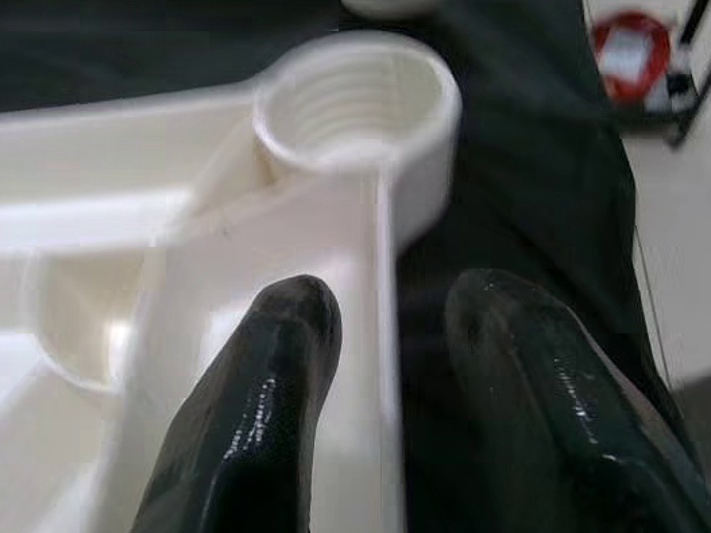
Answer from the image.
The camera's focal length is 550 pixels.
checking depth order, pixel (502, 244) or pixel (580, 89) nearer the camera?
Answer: pixel (502, 244)
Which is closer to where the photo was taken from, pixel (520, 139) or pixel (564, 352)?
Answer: pixel (564, 352)
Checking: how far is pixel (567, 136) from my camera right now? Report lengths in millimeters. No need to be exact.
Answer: approximately 182 millimetres
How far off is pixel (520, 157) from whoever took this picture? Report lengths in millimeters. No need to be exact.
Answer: approximately 179 millimetres
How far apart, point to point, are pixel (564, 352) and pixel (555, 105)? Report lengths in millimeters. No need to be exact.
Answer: approximately 149 millimetres
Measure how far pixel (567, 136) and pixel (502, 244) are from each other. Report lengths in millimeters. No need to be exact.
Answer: approximately 49 millimetres
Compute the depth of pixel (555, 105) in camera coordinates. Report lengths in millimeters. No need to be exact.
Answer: approximately 192 millimetres
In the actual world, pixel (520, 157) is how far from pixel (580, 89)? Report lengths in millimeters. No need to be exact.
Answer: approximately 44 millimetres
